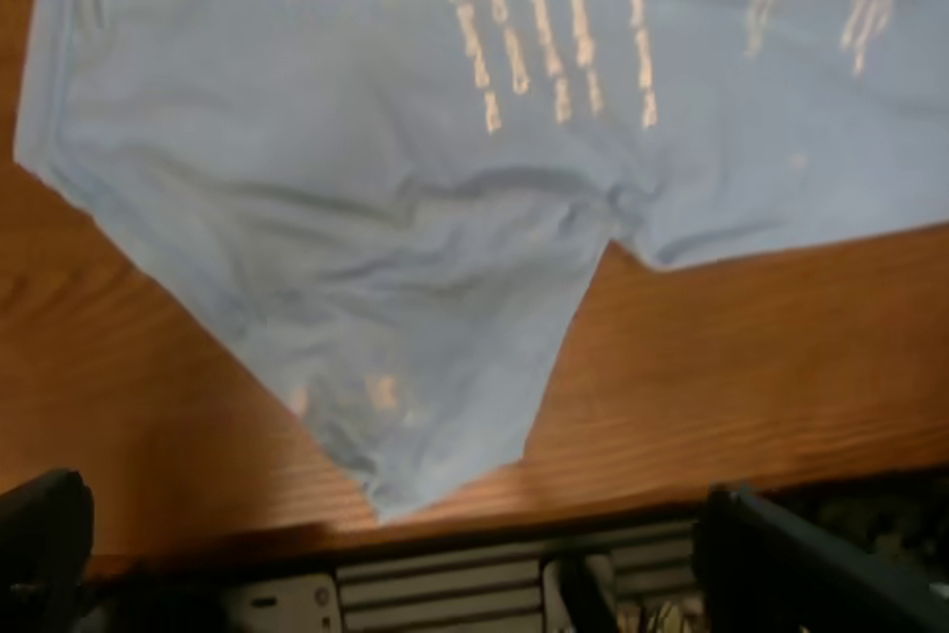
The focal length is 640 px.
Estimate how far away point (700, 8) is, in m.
0.35
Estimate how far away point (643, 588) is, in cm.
41.0
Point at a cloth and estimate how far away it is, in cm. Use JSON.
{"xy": [362, 115], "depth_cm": 35.0}
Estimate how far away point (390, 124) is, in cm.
35.1
